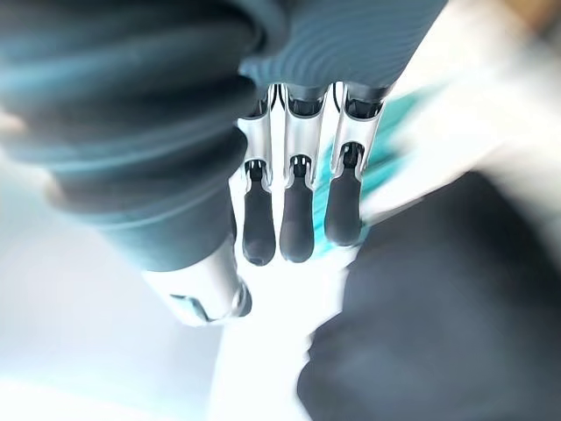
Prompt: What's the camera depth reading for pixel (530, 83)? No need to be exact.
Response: Roughly 0.20 meters

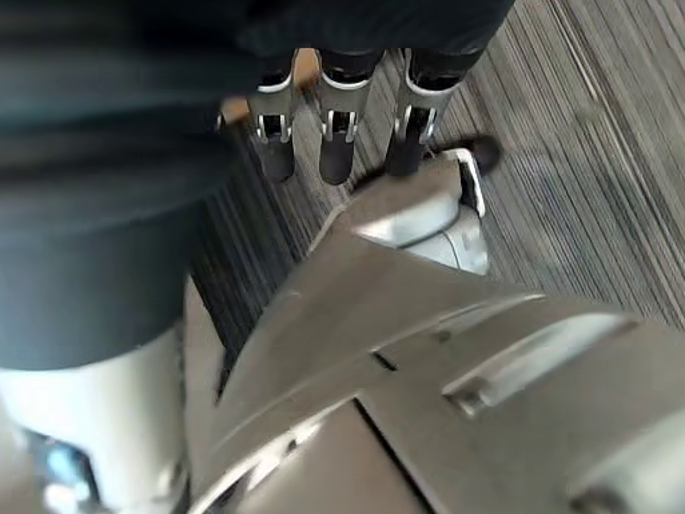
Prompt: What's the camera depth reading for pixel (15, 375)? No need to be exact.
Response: Roughly 0.06 meters

